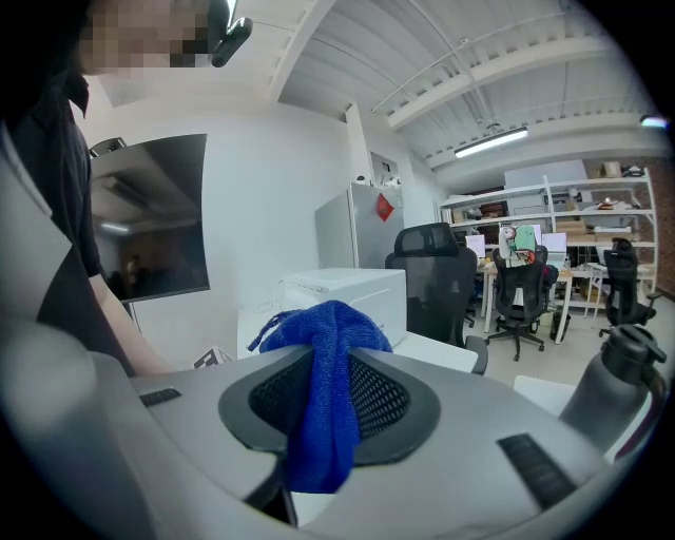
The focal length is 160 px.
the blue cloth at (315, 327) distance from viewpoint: 10.5cm
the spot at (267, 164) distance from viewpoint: 110.6cm
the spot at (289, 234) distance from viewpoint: 124.3cm
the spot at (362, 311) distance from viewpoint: 38.7cm
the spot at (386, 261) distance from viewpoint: 98.4cm
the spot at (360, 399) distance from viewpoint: 8.0cm
